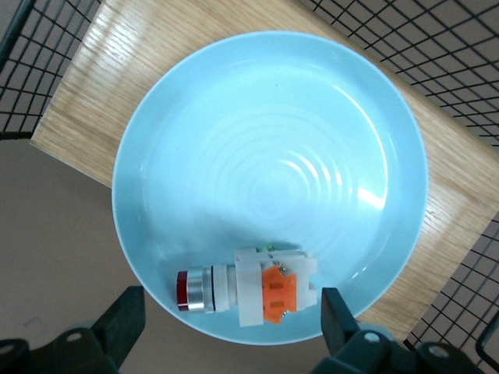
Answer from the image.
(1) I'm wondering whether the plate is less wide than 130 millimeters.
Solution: Nope
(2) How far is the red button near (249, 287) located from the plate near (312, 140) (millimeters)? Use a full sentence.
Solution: Measured point to point, the red button and the plate are 95 millimeters apart.
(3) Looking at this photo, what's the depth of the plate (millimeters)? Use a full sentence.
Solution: In camera coordinates, the plate has a depth of 188 millimeters.
